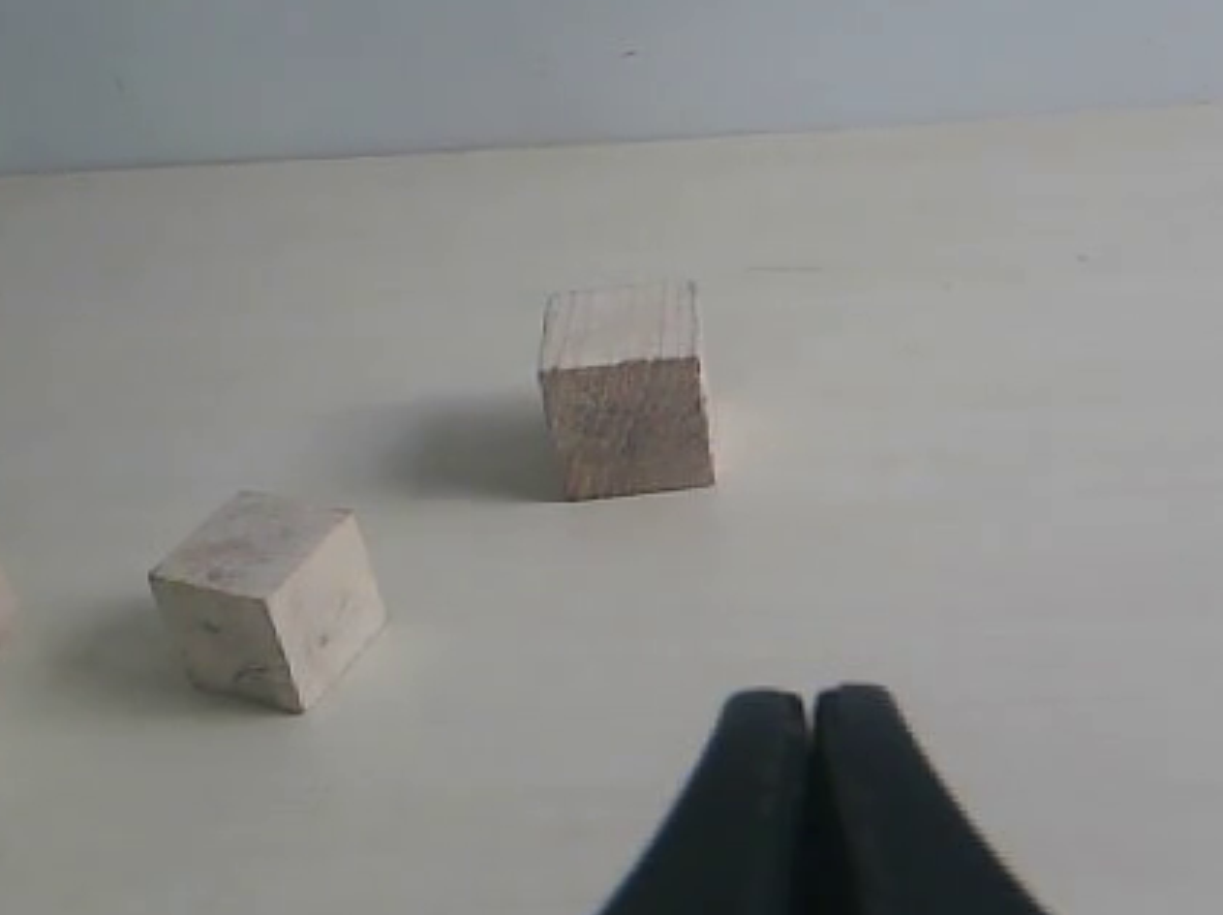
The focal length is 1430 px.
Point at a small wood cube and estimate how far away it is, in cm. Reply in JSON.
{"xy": [268, 599], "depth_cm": 36.4}
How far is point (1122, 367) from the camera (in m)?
0.494
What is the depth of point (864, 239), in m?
0.591
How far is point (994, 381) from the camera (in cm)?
49.4
